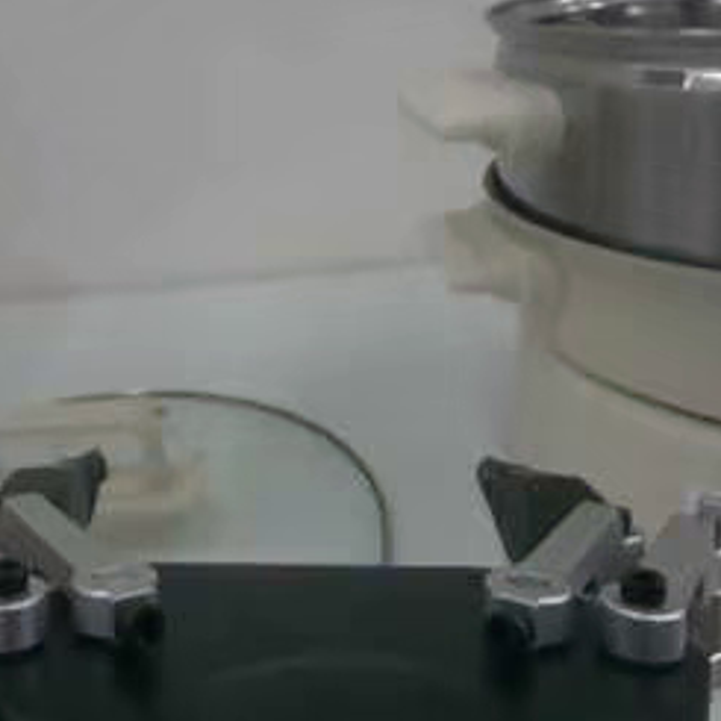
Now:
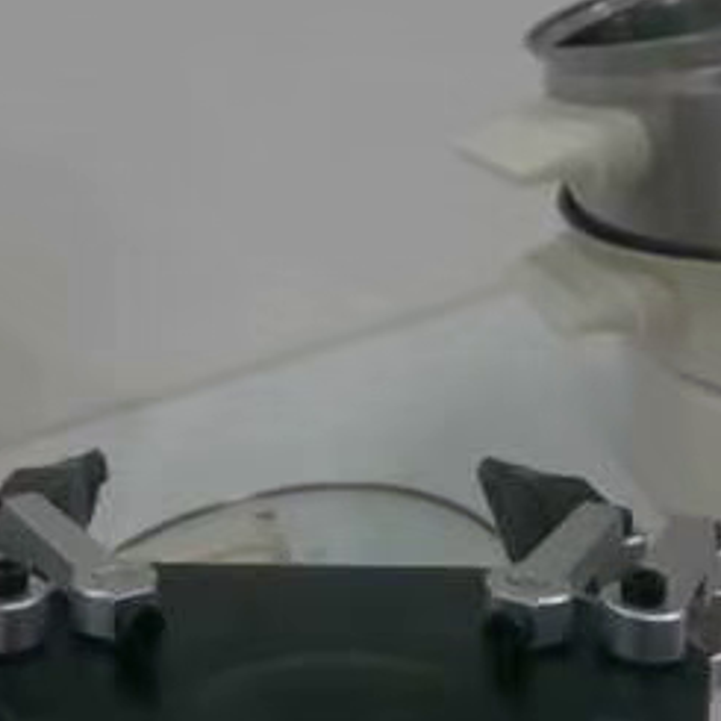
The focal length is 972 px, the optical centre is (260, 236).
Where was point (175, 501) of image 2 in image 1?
[79, 385]
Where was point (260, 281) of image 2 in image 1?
[210, 199]
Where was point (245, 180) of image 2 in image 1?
[216, 99]
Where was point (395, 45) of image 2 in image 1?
[388, 0]
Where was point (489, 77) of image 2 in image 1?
[471, 51]
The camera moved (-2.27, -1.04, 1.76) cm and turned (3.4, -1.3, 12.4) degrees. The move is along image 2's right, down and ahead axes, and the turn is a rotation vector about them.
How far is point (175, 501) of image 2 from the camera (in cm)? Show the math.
Same point in image 1: (79, 385)
Lens distortion: small
With the camera's turn undone = (79, 385) rotated by (-3.4, 1.3, -12.4) degrees = (142, 477)
Shift in x = 142 − 175 = -33 px
Pixels from centre = 142 − 260 = -118 px
Depth = (focal length × move right − pixels from centre × move ahead) / shift = (972 × (-2.27) − (-118) × 1.76) / (-33) = (-2206.44 − (-207.68)) / (-33) = -1998.76 / (-33) = 60.6 cm
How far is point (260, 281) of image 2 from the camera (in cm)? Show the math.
Same point in image 1: (210, 199)
Lens distortion: small
With the camera's turn undone = (210, 199) rotated by (-3.4, 1.3, -12.4) degrees = (231, 265)
Shift in x = 231 − 260 = -29 px
Pixels from centre = 231 − 260 = -29 px
Depth = (focal length × move right − pixels from centre × move ahead) / shift = (972 × (-2.27) − (-29) × 1.76) / (-29) = (-2206.44 − (-51.04)) / (-29) = -2155.4 / (-29) = 74.3 cm
